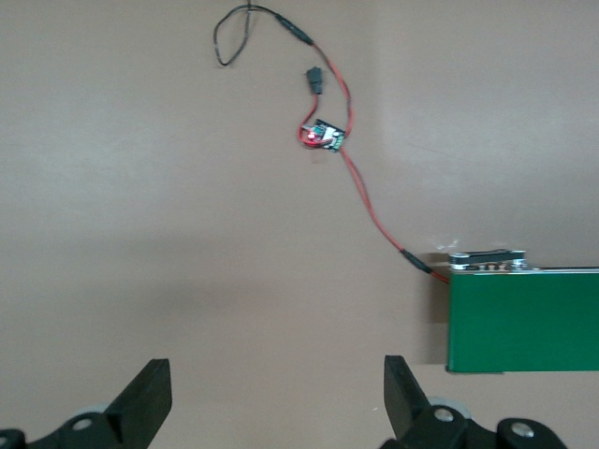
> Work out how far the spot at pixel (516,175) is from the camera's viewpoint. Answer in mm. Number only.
565
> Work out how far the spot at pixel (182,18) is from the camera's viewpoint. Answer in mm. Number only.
543
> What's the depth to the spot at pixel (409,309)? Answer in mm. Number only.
594
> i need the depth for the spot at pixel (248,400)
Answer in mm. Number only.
618
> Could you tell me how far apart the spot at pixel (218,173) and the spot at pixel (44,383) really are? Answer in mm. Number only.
472
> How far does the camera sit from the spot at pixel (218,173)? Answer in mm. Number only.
572
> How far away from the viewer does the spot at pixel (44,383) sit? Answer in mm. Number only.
618
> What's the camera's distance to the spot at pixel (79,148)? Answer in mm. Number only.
570
